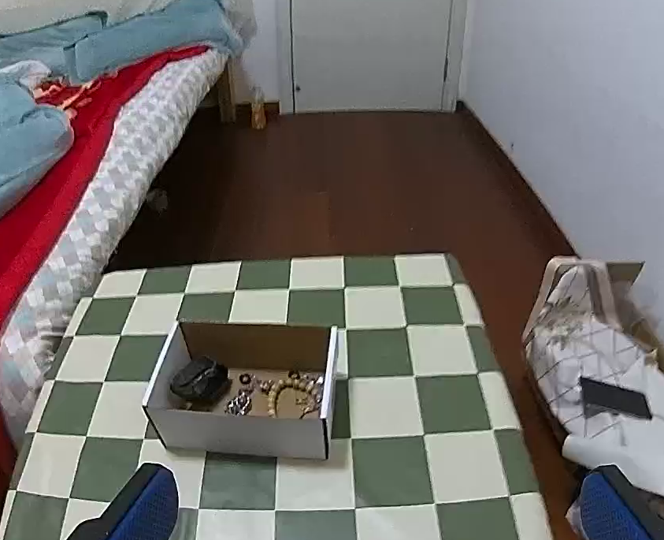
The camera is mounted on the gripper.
Between the spot at pixel (7, 461) and the spot at pixel (443, 165), which is further from where the shot was taken?
The spot at pixel (443, 165)
Which is farther out, the spot at pixel (252, 210) or the spot at pixel (272, 42)?
The spot at pixel (272, 42)
When you look at this photo, can you tell me which of the two, the spot at pixel (259, 144) or the spot at pixel (5, 261), is positioned farther away from the camera that took it?
The spot at pixel (259, 144)
